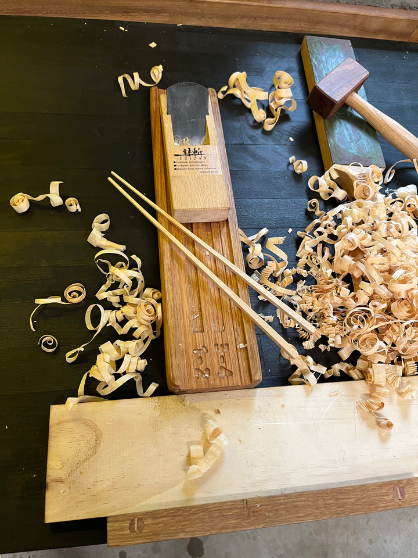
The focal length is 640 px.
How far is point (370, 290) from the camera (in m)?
0.617
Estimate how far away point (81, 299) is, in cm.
61.0
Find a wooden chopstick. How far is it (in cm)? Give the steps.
Location: (224, 261)
Edge pixels: (111, 172), (315, 331)
Span in pixels = sqrt((315 - 111)^2 + (331 - 172)^2) = 259 px
Actual span: about 23.5 cm
Depth = focal length * actual span / span in pixels = 640 * 23.5 / 259 = 58.1 cm
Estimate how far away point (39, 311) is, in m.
0.604
